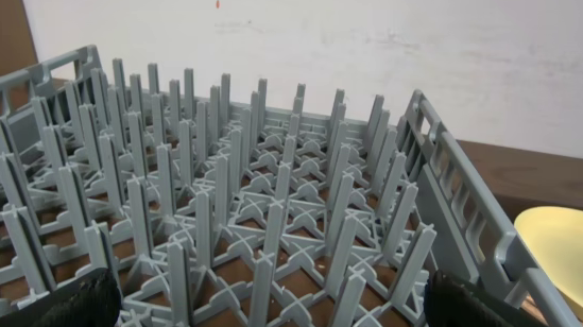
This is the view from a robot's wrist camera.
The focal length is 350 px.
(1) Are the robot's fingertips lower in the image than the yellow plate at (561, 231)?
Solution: Yes
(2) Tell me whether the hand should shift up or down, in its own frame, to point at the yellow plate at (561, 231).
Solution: Down
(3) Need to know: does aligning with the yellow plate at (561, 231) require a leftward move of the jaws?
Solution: No
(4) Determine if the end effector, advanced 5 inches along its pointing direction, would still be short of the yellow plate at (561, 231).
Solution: Yes
